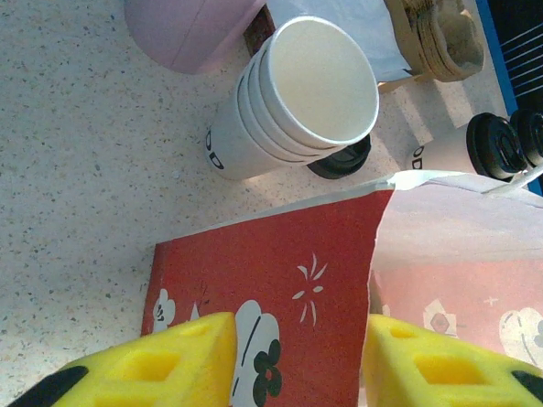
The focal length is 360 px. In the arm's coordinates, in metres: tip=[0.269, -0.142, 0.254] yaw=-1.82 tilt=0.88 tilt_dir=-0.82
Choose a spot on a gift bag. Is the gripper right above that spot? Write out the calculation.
Gift bag: pixel (273, 257)
Where the gripper would land: (138, 300)
Gap right in the picture ≈ 0.010 m
Gap up in the picture ≈ 0.022 m
Picture right, in the arm's axes = (cos(yaw), sin(yaw)) = (cos(-1.82), sin(-1.82)) = (-0.247, -0.969)
Picture up, in the arm's axes = (-sin(yaw), cos(yaw)) = (0.969, -0.247)
Move = gap right × picture right + gap up × picture up = 0.010 × (-0.247, -0.969) + 0.022 × (0.969, -0.247) = (0.019, -0.015) m
Target = tip + move = (0.269, -0.142) + (0.019, -0.015) = (0.288, -0.157) m
Length of the move = √(0.019² + (-0.015)²) = 0.024 m
Lined up (within 0.02 m)? 0.024 ≥ 0.02, so no
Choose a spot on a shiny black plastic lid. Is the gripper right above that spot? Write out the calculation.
Shiny black plastic lid: pixel (497, 158)
Where the gripper would land: (138, 300)
Gap right in the picture ≈ 0.337 m
Gap up in the picture ≈ 0.152 m
Picture right, in the arm's axes = (cos(yaw), sin(yaw)) = (cos(-1.82), sin(-1.82)) = (-0.247, -0.969)
Picture up, in the arm's axes = (-sin(yaw), cos(yaw)) = (0.969, -0.247)
Move = gap right × picture right + gap up × picture up = 0.337 × (-0.247, -0.969) + 0.152 × (0.969, -0.247) = (0.064, -0.364) m
Target = tip + move = (0.269, -0.142) + (0.064, -0.364) = (0.333, -0.506) m
Length of the move = √(0.064² + (-0.364)²) = 0.370 m
Lined up (within 0.02 m)? 0.370 ≥ 0.02, so no
